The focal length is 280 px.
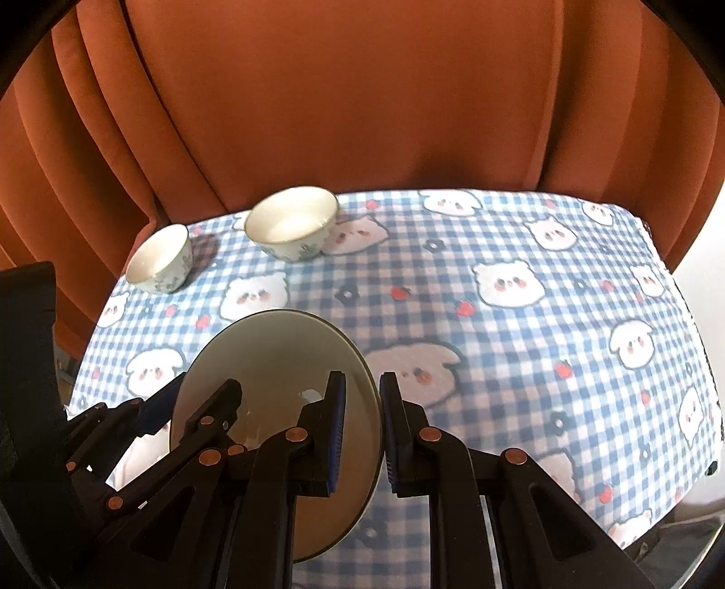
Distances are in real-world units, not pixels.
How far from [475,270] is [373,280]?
136 mm

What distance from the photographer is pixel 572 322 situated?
282 millimetres

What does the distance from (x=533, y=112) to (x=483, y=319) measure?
34.4 centimetres

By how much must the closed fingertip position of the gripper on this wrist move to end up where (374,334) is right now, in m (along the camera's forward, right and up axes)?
(0.175, 0.014, 0.011)

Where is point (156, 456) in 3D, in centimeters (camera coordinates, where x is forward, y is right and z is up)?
(21.5, -22.6, -16.1)

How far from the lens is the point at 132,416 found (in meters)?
0.10

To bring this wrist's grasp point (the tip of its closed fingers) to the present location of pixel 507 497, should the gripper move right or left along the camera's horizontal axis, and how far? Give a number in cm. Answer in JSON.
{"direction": "right", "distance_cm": 3.6}

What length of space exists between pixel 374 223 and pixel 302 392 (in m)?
0.34

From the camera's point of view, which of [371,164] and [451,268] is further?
[371,164]

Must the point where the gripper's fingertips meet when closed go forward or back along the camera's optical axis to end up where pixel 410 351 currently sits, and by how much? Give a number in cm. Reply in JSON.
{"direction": "forward", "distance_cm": 15.9}

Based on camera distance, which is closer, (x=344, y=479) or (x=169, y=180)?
(x=344, y=479)

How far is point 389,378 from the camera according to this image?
0.11 meters

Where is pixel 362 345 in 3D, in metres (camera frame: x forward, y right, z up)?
(0.299, 0.003, -0.037)

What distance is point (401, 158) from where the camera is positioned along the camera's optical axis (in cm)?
40.1

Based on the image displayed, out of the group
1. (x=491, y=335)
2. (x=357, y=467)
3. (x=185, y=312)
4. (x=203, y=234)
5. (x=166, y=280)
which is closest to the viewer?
(x=357, y=467)

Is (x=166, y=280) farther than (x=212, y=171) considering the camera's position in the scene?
No

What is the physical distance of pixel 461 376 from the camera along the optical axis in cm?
26.6

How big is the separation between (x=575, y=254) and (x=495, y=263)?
0.545 ft

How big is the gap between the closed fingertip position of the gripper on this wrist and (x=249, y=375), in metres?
0.06

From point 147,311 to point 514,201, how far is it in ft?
2.15

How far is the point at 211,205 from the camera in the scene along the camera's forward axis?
0.45 metres

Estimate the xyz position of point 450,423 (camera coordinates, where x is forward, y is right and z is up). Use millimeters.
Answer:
(240, 86, -107)

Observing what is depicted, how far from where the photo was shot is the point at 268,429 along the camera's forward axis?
0.446 feet

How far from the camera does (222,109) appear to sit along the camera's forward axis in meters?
0.30

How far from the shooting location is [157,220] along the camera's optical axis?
0.41 m

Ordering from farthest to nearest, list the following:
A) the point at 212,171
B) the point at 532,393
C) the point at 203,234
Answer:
the point at 203,234 > the point at 212,171 > the point at 532,393

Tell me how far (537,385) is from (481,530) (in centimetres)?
26.6
